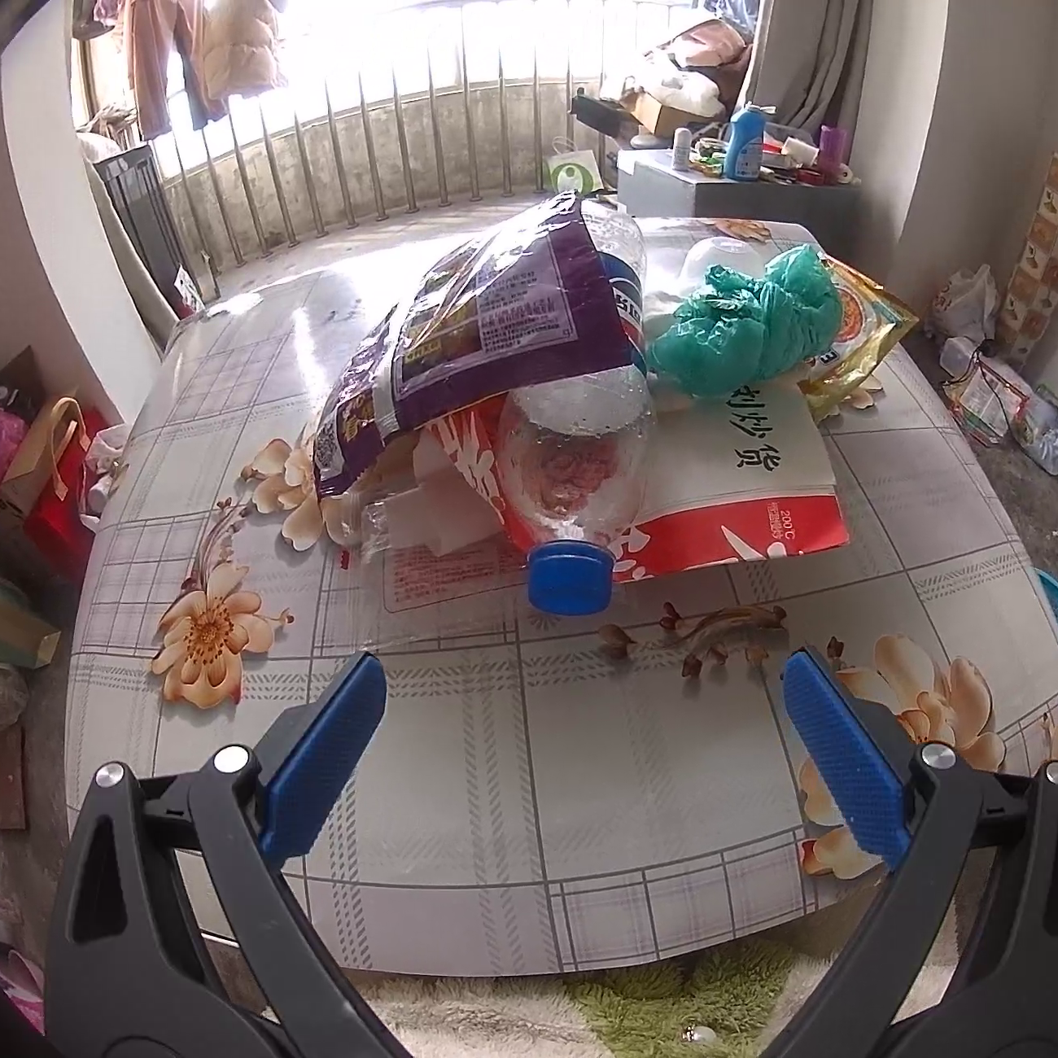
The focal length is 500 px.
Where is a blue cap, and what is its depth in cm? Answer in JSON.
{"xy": [570, 576], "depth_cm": 17.4}
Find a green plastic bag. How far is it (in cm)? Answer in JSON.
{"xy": [747, 318], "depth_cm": 19.6}
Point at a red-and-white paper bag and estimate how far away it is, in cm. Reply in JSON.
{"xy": [747, 489], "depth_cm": 20.1}
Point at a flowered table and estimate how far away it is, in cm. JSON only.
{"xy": [584, 774], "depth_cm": 17.1}
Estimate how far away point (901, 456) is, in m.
0.28
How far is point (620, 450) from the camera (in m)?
0.24
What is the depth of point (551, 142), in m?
1.82
